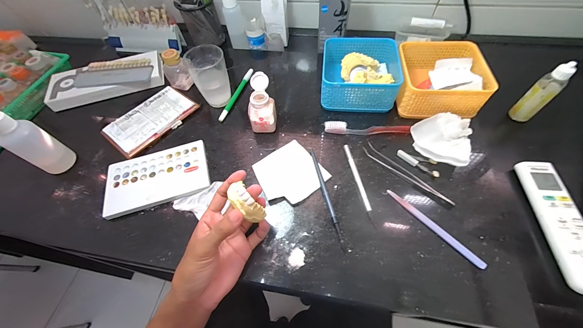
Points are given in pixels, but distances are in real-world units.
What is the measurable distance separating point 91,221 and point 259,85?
32.6cm

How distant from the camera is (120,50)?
1.927 feet

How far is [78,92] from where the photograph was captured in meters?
0.494

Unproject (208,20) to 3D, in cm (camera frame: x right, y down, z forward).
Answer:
(-19.0, -32.8, 56.2)

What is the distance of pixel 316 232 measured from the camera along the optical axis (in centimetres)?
33.5

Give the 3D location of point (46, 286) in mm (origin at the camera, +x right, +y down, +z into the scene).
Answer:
(-1129, 566, 1129)

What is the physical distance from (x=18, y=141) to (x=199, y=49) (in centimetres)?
29.3

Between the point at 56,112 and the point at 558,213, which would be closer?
the point at 558,213

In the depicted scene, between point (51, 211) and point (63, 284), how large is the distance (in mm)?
1179

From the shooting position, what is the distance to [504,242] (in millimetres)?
315

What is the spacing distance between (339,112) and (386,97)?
0.275ft

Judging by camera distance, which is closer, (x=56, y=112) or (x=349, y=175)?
(x=349, y=175)

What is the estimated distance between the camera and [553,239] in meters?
0.317

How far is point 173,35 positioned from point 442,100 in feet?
1.863

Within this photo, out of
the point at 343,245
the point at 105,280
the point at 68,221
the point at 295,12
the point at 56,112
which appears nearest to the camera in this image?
the point at 343,245

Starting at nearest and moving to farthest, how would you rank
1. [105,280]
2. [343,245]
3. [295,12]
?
1. [343,245]
2. [295,12]
3. [105,280]

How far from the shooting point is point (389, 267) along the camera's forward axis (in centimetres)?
30.6

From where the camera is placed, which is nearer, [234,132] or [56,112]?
[234,132]

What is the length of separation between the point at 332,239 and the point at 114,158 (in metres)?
0.400

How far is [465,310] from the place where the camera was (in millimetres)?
275

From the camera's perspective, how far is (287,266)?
0.313 meters

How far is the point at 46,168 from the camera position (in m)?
0.393

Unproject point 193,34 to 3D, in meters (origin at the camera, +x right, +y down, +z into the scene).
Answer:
(-0.239, -0.315, 0.597)
